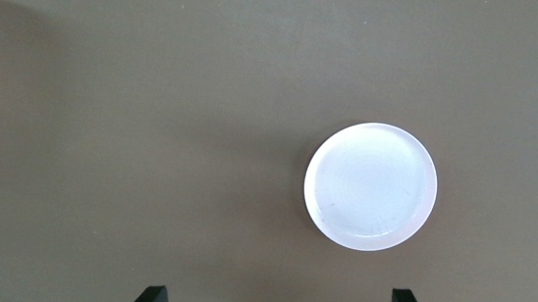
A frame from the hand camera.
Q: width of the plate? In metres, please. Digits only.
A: 0.183
